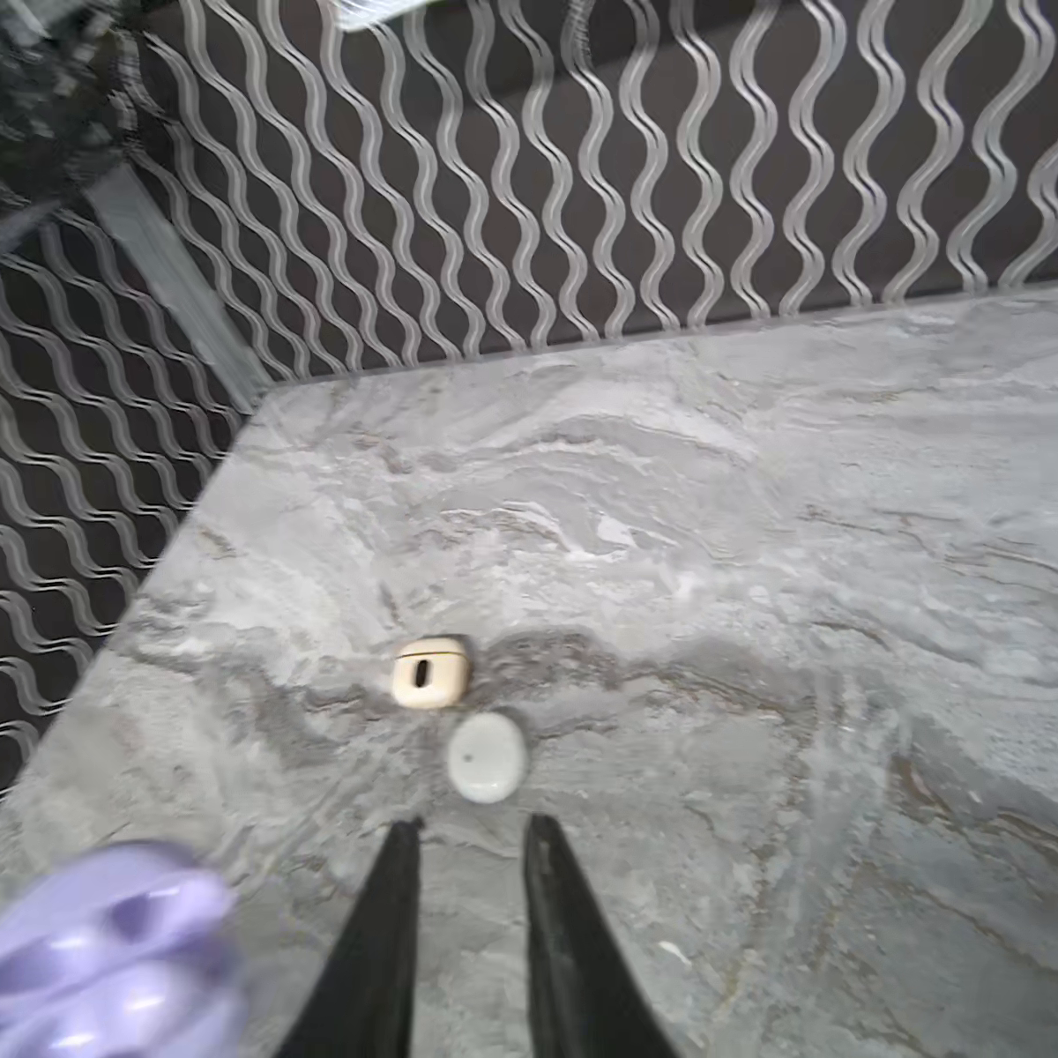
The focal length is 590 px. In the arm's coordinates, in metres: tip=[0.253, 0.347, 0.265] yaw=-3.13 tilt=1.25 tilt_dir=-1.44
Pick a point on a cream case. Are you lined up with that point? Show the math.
Cream case: at (429, 673)
Going straight down, the gripper lands at: (652, 1021)
Gap right in the image ≈ -0.107 m
Gap up in the image ≈ 0.174 m
Image right, in the arm's axes = (cos(yaw), sin(yaw)) = (cos(-3.13), sin(-3.13)) = (-1.000, -0.012)
Image up, in the arm's axes = (-sin(yaw), cos(yaw)) = (0.012, -1.000)
Move = gap right × image right + gap up × image up = -0.107 × (-1.000, -0.012) + 0.174 × (0.012, -1.000) = (0.109, -0.173) m
Target = tip + move = (0.253, 0.347) + (0.109, -0.173) = (0.362, 0.174) m
Distance to move = √(0.109² + (-0.173)²) = 0.204 m
Lined up (within 0.02 m)? 0.204 ≥ 0.02, so no
